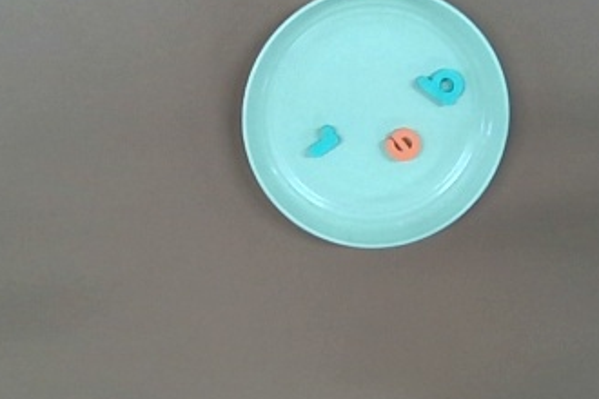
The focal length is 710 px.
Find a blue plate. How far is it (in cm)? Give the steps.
Location: (345, 75)
Edges: (244, 116), (509, 116)
Size in pixels = 509 - 244 = 265 px
True size ≈ 19.8 cm
Distance from the camera = focal length × true size / size in pixels = 710 × 19.8 / 265 = 53.0 cm
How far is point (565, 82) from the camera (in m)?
0.539
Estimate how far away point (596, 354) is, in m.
0.600
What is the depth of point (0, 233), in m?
0.570
